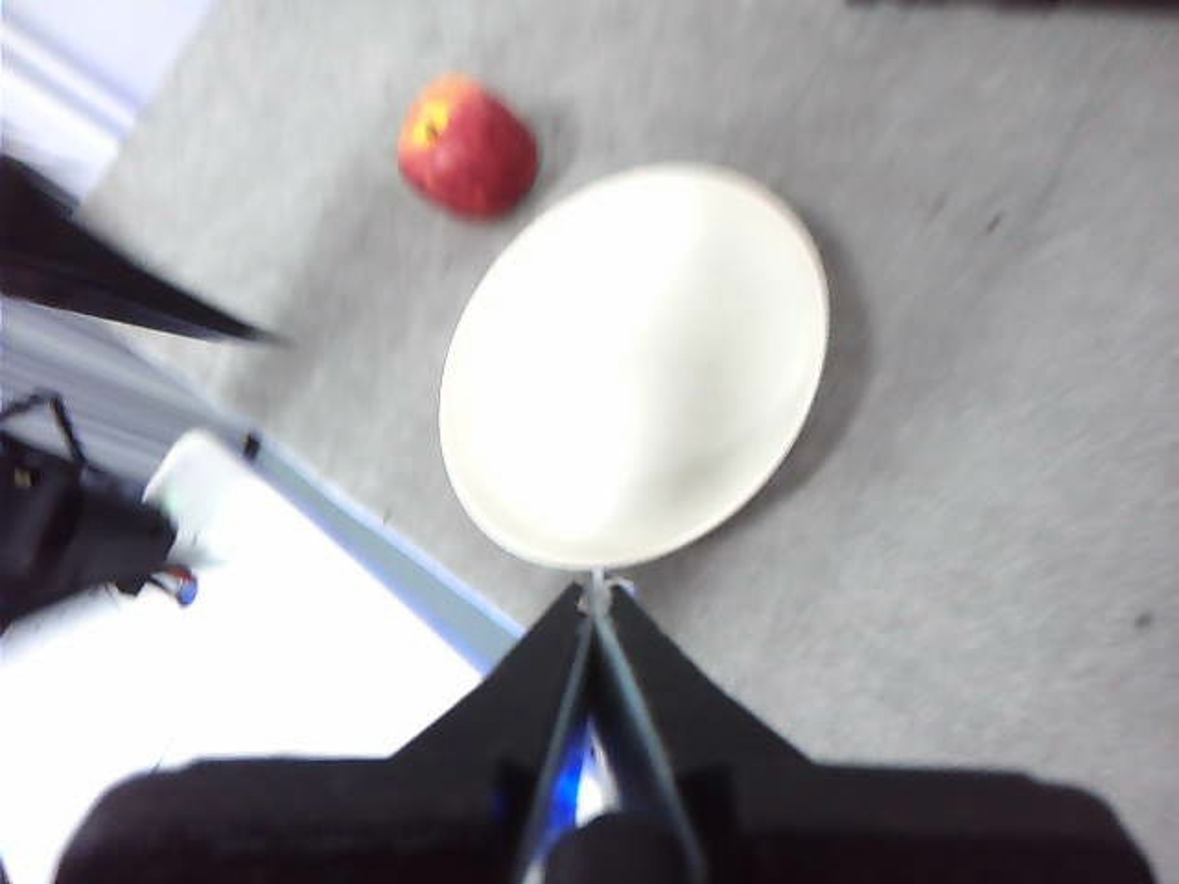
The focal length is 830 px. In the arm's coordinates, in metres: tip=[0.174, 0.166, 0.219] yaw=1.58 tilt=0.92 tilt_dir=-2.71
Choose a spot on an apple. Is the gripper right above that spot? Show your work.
Apple: pixel (465, 148)
Spot straight below the gripper: (876, 734)
Offset right in the image ≈ -0.162 m
Offset up in the image ≈ 0.295 m
Image right, in the arm's axes = (cos(yaw), sin(yaw)) = (cos(1.58), sin(1.58)) = (-0.009, 1.000)
Image up, in the arm's axes = (-sin(yaw), cos(yaw)) = (-1.000, -0.009)
Move = offset right * image right + offset up * image up = -0.162 * (-0.009, 1.000) + 0.295 * (-1.000, -0.009) = (-0.294, -0.165) m
Goal = tip + move = (0.174, 0.166) + (-0.294, -0.165) = (-0.120, 0.001) m
Distance to move = sqrt((-0.294)^2 + (-0.165)^2) = 0.337 m
Lined up (within 0.02 m)? 0.337 >= 0.02, so no
